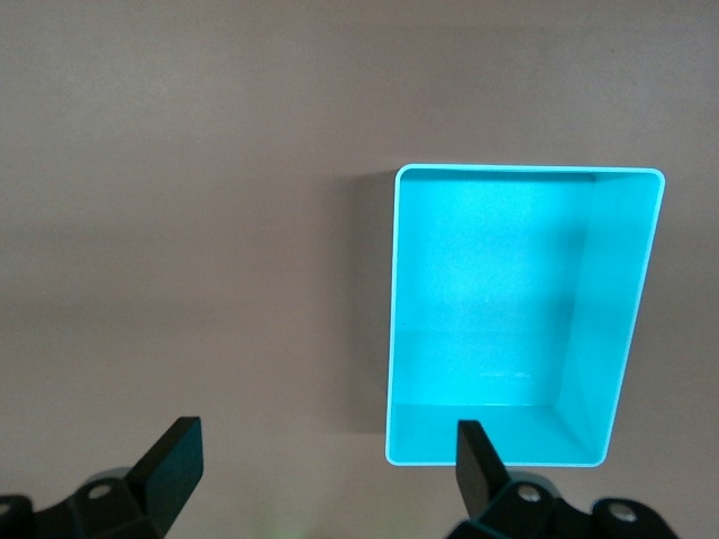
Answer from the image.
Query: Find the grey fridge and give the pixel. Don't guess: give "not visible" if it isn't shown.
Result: not visible
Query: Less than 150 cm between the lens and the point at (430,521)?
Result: yes
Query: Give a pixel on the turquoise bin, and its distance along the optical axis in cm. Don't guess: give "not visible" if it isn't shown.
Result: (506,303), 51.8 cm
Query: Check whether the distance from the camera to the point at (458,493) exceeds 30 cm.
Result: yes
